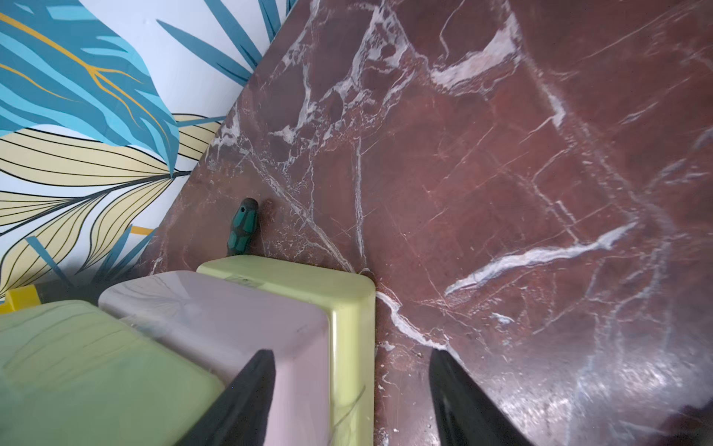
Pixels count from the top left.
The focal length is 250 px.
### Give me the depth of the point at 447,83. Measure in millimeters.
The point at 447,83 sits about 210 millimeters away.

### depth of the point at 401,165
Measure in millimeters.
The point at 401,165 sits about 233 millimeters away.

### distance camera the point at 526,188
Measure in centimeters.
Looks like 18.9 centimeters.

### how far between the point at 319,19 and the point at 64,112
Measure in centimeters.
Approximately 28.4 centimeters.

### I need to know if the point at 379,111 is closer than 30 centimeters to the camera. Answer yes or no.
Yes.

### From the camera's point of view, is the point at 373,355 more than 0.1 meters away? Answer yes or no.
Yes.

